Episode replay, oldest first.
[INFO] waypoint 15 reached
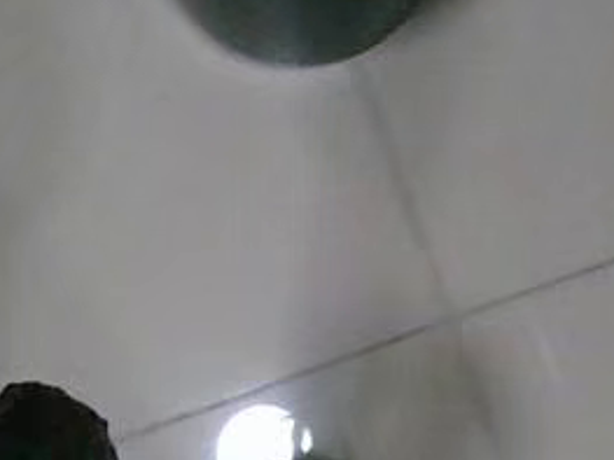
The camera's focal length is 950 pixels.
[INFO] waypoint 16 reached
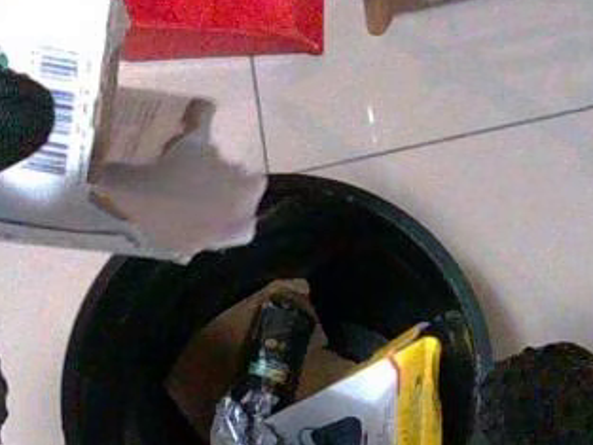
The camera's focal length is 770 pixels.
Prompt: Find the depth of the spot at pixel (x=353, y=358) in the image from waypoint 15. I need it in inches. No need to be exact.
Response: approx. 25 inches

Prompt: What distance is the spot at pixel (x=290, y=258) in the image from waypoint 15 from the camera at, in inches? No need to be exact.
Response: approx. 25 inches

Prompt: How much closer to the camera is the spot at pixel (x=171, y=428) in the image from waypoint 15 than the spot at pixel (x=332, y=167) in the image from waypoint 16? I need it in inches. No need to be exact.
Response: 4 inches

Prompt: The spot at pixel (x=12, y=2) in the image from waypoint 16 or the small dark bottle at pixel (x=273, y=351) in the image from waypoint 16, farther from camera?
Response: the small dark bottle at pixel (x=273, y=351) in the image from waypoint 16

